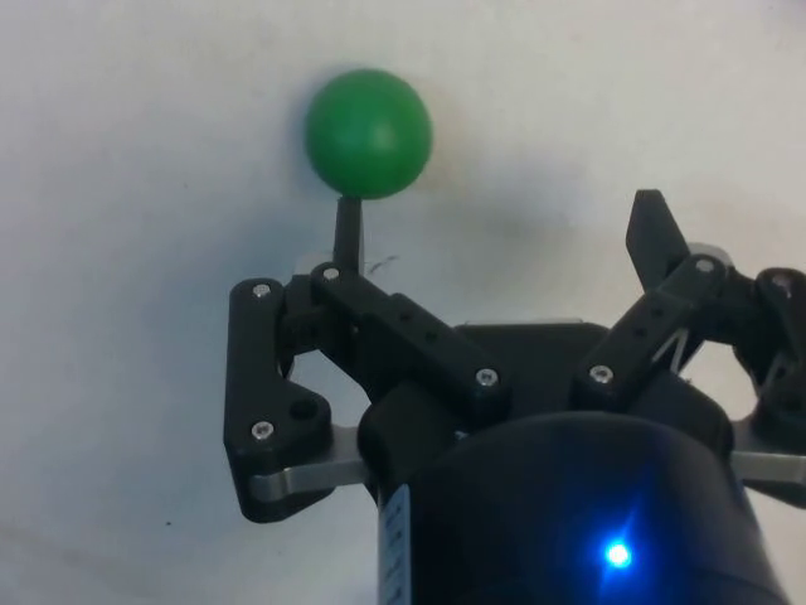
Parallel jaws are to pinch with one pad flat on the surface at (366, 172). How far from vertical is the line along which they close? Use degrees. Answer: 10°.
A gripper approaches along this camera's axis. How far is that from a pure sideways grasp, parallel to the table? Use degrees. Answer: 53°.
